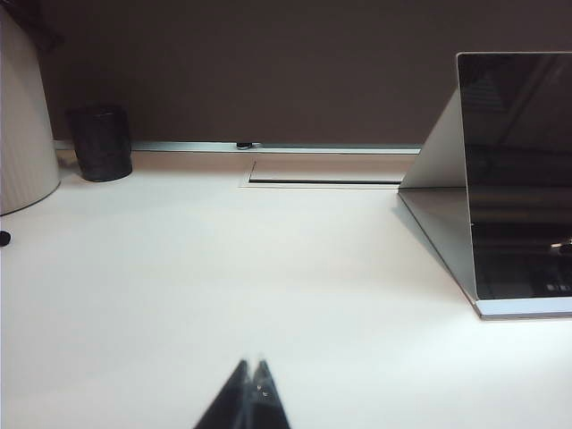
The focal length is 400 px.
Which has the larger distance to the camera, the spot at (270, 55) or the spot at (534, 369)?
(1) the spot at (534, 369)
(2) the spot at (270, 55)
(2)
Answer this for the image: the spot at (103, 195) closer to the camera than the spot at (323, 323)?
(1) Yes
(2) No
(2)
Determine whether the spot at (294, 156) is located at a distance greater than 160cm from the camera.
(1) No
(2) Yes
(1)
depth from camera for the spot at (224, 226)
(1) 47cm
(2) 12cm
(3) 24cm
(1)
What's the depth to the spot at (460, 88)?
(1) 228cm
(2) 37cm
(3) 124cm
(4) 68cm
(2)
